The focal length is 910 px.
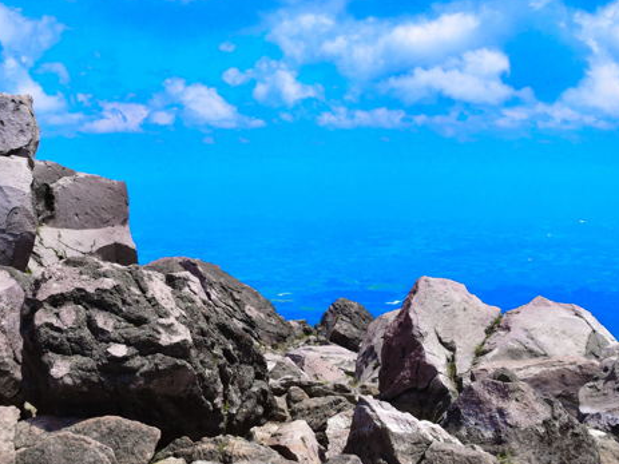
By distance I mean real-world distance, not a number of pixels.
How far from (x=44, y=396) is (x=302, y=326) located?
50.1ft

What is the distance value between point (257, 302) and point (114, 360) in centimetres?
1456

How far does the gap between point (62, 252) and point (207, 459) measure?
1025 cm

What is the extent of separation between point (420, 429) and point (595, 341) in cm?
813

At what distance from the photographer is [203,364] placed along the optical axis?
11.2 metres

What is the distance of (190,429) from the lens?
36.4 ft

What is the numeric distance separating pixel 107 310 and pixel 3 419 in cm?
182

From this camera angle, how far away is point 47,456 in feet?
28.6

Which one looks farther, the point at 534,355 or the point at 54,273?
the point at 534,355

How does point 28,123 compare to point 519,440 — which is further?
point 28,123

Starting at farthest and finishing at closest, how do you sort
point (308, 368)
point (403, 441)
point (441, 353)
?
point (308, 368) > point (441, 353) > point (403, 441)

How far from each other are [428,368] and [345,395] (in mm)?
1524

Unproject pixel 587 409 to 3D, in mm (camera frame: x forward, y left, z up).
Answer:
(14485, -4327, -2749)

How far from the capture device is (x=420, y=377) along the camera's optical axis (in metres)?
15.0

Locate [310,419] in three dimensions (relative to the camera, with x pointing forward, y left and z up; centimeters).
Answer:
(1310, -1, -263)

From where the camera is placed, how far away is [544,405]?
11.1 metres

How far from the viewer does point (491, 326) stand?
16.6 metres

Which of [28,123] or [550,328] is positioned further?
[28,123]

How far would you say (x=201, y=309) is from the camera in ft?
39.1

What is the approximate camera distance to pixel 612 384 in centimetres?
1471

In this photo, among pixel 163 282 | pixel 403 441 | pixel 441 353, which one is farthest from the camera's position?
pixel 441 353

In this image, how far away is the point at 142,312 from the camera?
10866 mm

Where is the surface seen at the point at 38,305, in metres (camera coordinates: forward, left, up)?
(10.95, 3.26, -0.88)
